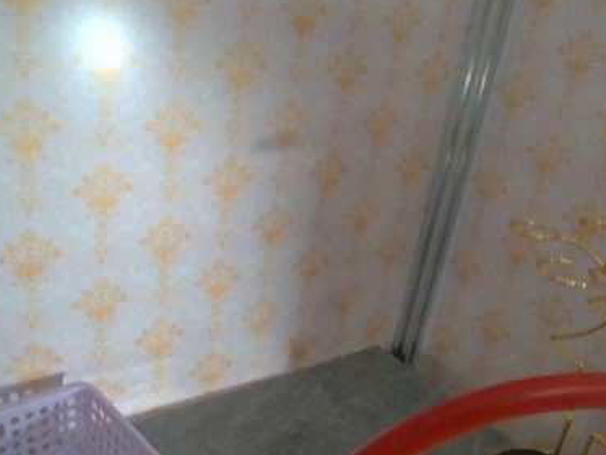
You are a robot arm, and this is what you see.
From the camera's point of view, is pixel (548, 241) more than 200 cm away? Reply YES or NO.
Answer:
NO.
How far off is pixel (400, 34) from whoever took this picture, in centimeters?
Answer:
77.6
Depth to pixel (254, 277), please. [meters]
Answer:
0.783
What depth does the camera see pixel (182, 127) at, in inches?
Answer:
25.6
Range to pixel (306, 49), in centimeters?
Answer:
70.5
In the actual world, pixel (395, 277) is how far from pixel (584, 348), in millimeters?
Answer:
277
